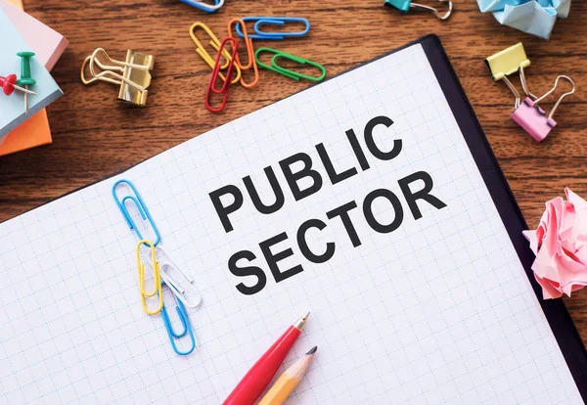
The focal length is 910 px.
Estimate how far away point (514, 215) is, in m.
0.340
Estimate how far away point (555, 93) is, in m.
0.345
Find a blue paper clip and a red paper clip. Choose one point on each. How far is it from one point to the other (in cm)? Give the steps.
Blue paper clip: at (276, 22), depth ~ 34.9 cm
Red paper clip: at (217, 72), depth ~ 34.7 cm
Difference in the image plane ~ 2.9 cm
Depth difference = 34.9 - 34.7 = 0.2 cm
Straight-line distance = sqrt(difference in the image plane**2 + depth difference**2) = sqrt(2.9**2 + 0.2**2) = 2.9 cm
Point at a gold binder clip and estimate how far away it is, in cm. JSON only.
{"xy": [126, 76], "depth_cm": 34.4}
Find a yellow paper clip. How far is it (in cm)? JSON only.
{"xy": [155, 276], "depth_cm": 34.1}
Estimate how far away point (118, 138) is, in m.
0.348
